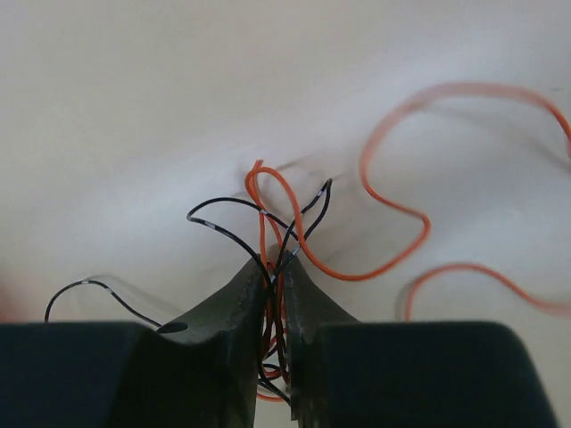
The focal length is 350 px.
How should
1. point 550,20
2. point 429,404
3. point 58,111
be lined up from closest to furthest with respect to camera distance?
point 429,404
point 550,20
point 58,111

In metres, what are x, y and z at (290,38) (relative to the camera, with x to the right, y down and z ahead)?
(0.001, -0.071, 0.140)

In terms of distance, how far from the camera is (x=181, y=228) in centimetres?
15.9

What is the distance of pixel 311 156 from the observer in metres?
0.147

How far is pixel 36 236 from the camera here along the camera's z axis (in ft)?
0.553

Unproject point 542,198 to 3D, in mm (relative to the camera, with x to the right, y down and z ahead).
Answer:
(101, -7, 139)

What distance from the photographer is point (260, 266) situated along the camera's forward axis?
0.128m

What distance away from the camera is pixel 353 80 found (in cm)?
14.0

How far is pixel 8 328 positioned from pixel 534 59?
0.170m

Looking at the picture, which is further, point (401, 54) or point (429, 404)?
point (401, 54)

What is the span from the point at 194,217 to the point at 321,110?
72mm

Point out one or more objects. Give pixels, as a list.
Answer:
- cables [269,234]

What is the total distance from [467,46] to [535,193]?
0.063 m

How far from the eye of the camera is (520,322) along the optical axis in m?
0.148

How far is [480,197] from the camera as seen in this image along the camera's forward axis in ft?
0.464

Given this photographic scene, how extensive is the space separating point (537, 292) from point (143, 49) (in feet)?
0.636

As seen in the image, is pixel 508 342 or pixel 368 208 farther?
pixel 368 208

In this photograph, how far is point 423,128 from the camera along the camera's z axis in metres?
0.140
